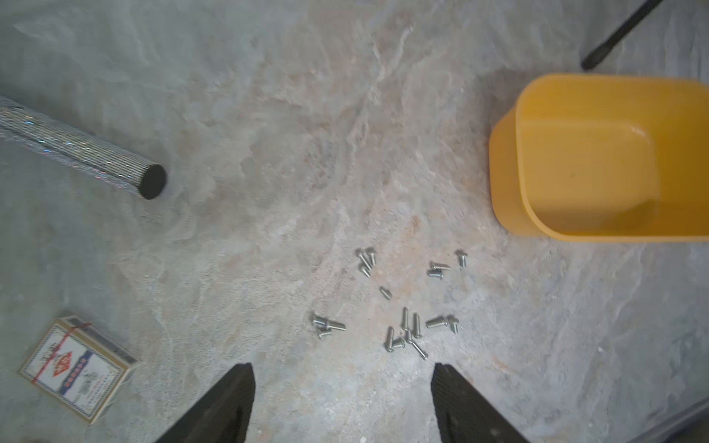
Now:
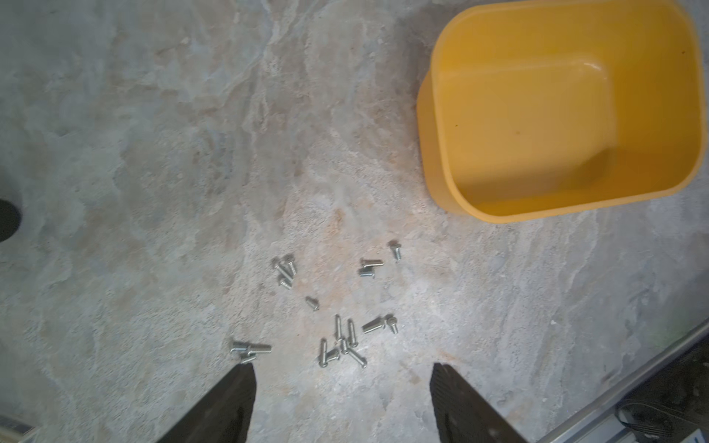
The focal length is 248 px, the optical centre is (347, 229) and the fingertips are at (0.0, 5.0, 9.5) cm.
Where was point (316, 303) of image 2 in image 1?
[388, 293]
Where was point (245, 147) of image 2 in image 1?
[346, 155]
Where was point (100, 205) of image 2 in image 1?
[227, 183]
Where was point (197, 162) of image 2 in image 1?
[307, 161]
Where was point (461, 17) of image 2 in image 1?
[538, 78]
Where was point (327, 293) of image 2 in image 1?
[398, 286]
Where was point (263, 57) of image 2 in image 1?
[369, 90]
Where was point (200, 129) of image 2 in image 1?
[314, 137]
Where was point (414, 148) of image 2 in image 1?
[483, 176]
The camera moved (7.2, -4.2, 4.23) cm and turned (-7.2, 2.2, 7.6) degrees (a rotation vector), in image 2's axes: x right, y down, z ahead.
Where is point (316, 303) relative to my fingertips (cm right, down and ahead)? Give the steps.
Match in image 1: (388, 293)
Lens distortion: small
With the camera's turn undone = (388, 293) rotated by (7.2, -2.2, -7.6) degrees = (383, 255)
Shift in x = 383 − 316 = 67 px
Pixels from centre = 383 − 347 = 36 px
Depth = (focal length × move right − pixels from centre × move ahead) / shift = (248 × 7.2 − 36 × 4.23) / 67 = (1785.6 − 152.28) / 67 = 1633.32 / 67 = 24.4 cm
Right of the camera ≈ -3.0 cm
Down from the camera ≈ 6.8 cm
From the fingertips = (right, down, depth) − fingertips = (-3.0, 6.8, 24.4) − (0.0, 5.0, 9.5) = (-3.0, 1.8, 14.9) cm
Between the fingers? no
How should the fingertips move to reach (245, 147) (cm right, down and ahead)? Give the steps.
Match in image 1: (346, 155)
Lens distortion: small
With the camera's turn undone = (346, 155) rotated by (7.2, -2.2, -7.6) degrees = (324, 121)
Shift in x = 324 − 245 = 79 px
Pixels from centre = 324 − 347 = -23 px
Depth = (focal length × move right − pixels from centre × move ahead) / shift = (248 × 7.2 − (-23) × 4.23) / 79 = (1785.6 − (-97.29)) / 79 = 1882.89 / 79 = 23.8 cm
Right of the camera ≈ -9.8 cm
Down from the camera ≈ -7.4 cm
From the fingertips = (right, down, depth) − fingertips = (-9.8, -7.4, 23.8) − (0.0, 5.0, 9.5) = (-9.8, -12.4, 14.3) cm
Between the fingers? no
